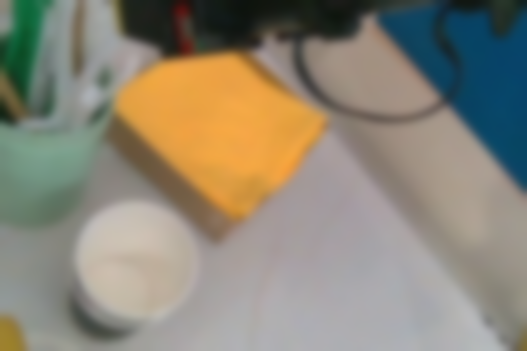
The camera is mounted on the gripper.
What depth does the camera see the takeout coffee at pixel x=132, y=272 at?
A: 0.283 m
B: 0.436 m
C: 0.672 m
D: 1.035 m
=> B: 0.436 m
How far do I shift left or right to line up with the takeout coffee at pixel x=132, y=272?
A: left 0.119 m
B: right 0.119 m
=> A: left 0.119 m
